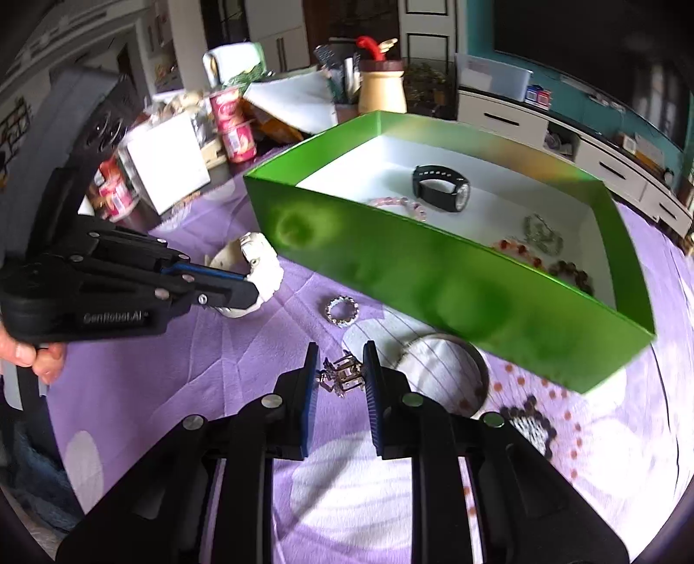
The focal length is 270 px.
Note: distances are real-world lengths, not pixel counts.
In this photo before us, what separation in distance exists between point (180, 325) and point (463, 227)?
0.254m

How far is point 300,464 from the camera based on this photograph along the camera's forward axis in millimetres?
114

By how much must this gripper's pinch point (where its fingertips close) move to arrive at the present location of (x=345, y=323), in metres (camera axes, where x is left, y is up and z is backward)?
(0.000, 0.010, -0.039)

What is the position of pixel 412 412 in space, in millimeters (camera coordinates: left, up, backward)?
(-20, -37, -68)

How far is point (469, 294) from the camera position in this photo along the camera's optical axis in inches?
4.92

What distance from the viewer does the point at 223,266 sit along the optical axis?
0.679 ft

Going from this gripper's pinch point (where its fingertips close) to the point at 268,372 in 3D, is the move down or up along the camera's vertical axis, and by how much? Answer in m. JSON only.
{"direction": "down", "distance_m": 0.019}

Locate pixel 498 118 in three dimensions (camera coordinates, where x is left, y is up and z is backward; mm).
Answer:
(-964, 1020, -1223)

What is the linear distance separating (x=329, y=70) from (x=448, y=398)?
49.4 centimetres

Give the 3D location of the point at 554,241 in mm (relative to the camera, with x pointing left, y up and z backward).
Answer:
(-209, 41, -202)

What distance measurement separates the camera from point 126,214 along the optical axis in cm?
33.8

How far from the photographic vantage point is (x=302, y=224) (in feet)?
0.553

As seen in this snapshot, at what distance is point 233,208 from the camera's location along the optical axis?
0.275m

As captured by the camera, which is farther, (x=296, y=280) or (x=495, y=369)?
(x=296, y=280)

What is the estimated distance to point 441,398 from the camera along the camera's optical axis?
132mm

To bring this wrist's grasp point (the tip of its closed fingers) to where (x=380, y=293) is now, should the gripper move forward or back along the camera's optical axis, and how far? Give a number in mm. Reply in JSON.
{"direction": "forward", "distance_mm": 43}

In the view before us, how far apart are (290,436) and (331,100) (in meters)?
0.444

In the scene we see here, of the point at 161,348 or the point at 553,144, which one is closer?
the point at 161,348

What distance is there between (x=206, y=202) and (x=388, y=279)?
0.262m

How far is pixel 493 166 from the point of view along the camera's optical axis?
23.8 centimetres

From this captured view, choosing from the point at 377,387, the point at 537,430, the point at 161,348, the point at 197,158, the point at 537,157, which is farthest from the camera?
the point at 197,158

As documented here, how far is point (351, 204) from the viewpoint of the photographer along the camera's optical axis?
13.1cm

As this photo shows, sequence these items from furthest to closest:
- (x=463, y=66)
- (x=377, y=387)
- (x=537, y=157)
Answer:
(x=463, y=66) → (x=537, y=157) → (x=377, y=387)

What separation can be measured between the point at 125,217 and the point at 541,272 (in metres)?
0.529

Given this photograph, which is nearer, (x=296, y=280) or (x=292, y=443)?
(x=292, y=443)

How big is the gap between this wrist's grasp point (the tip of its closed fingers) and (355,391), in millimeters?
28

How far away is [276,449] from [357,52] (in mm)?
579
